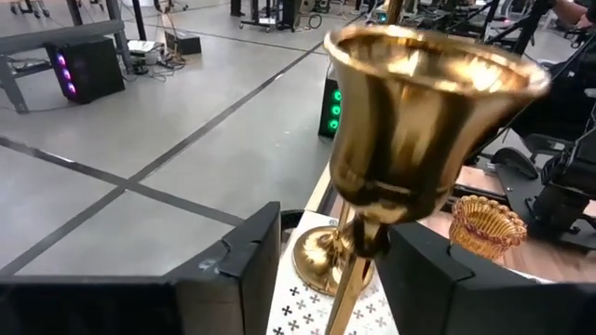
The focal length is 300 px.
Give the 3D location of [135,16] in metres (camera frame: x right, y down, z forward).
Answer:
(-1.966, -1.837, 3.564)

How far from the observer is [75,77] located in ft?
8.069

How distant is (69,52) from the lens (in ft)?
7.755

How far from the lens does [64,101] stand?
8.514ft

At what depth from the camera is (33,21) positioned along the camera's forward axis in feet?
9.355

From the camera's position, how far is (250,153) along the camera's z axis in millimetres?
2174

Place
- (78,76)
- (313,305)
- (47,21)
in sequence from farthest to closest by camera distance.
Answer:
(47,21), (78,76), (313,305)

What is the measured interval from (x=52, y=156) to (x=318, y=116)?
200.1 cm

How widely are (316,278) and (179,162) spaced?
1979 mm

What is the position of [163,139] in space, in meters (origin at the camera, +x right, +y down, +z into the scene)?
(-1.018, -0.230, 2.237)

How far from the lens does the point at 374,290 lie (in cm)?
23.5

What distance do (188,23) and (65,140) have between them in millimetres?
3765

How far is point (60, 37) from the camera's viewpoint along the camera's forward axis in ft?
8.040

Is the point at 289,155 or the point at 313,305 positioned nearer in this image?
the point at 313,305

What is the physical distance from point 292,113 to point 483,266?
2770 mm

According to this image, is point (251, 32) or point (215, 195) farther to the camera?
point (251, 32)

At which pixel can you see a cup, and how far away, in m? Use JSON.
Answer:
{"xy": [373, 236], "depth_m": 0.090}

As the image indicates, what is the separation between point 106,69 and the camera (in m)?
2.680
